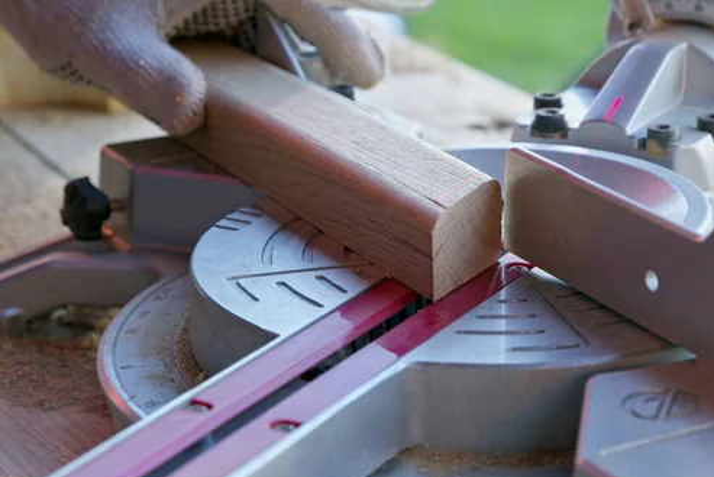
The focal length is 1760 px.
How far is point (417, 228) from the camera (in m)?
0.726
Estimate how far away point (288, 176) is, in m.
0.809
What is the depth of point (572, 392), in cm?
68.2
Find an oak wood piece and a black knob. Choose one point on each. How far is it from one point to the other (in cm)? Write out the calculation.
Oak wood piece: at (348, 173), depth ~ 76.6 cm
Black knob: at (84, 209), depth ~ 88.1 cm
Difference across the image ~ 13.8 cm
Depth difference = 88.1 - 76.6 = 11.5 cm
Straight-line distance = sqrt(difference across the image**2 + depth difference**2) = sqrt(13.8**2 + 11.5**2) = 18.0 cm
